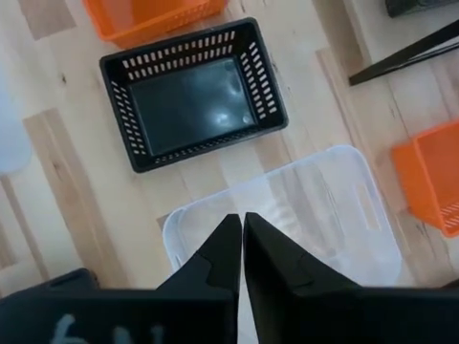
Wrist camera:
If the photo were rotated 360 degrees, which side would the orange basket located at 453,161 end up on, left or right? right
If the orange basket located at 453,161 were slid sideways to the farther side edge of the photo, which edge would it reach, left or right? left
